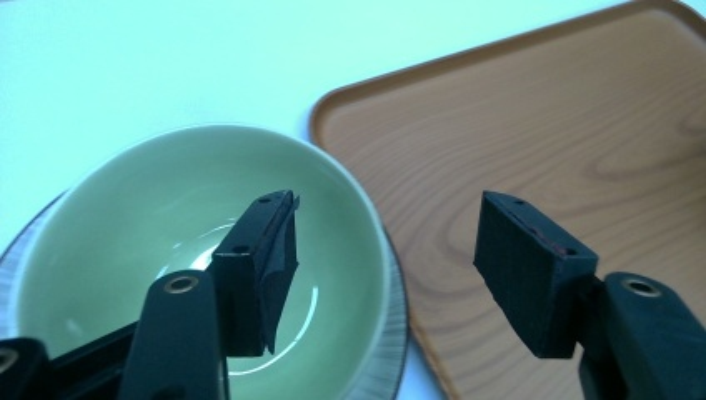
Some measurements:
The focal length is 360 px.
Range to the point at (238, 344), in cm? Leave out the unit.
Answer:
7.5
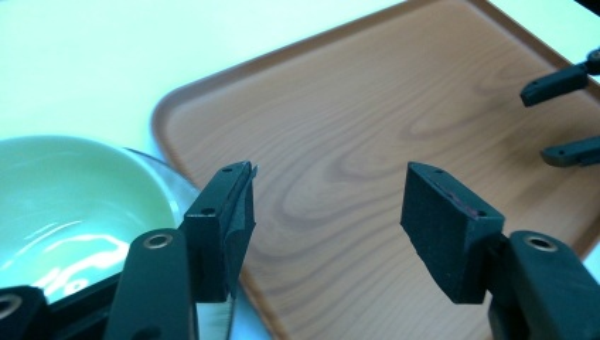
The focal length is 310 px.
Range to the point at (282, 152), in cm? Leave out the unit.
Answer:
23.0
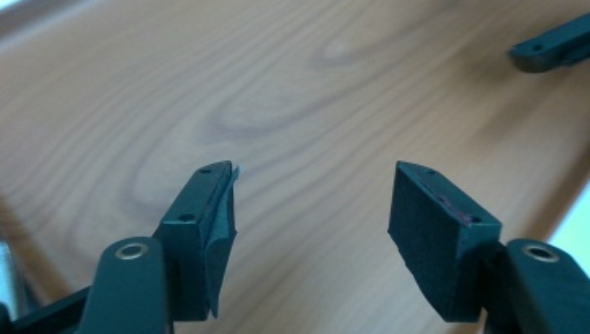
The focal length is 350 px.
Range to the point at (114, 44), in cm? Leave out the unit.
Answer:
18.7
